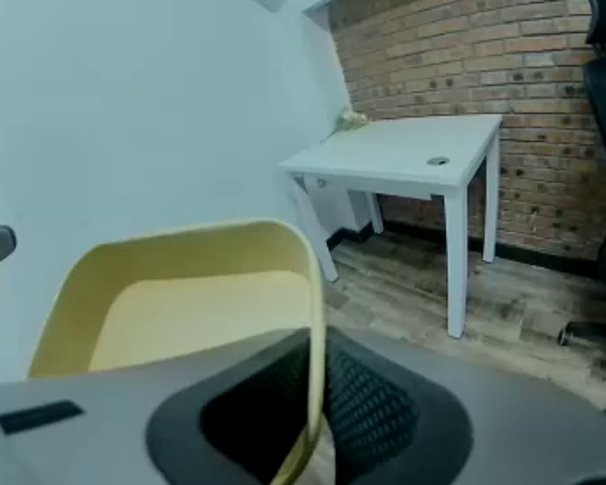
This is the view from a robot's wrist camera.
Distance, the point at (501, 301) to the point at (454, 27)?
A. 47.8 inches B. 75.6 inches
A
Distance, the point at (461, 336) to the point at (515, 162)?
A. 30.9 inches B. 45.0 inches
A
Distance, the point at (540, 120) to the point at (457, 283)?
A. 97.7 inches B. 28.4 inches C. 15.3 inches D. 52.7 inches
B
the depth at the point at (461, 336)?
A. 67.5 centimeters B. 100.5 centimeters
B
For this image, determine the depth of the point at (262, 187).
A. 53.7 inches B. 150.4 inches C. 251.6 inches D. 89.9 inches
A
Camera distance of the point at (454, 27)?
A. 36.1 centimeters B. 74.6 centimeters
B
